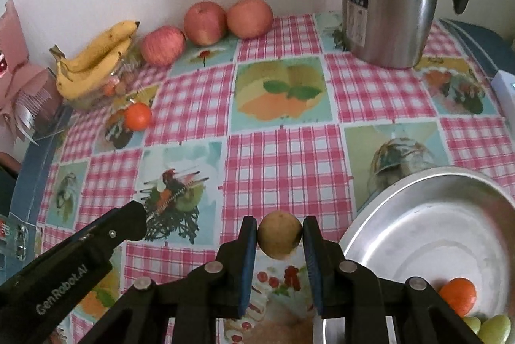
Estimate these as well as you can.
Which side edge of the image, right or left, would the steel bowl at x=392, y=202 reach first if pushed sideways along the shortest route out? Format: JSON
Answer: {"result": "right"}
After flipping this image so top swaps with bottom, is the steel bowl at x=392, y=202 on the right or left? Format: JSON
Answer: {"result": "right"}
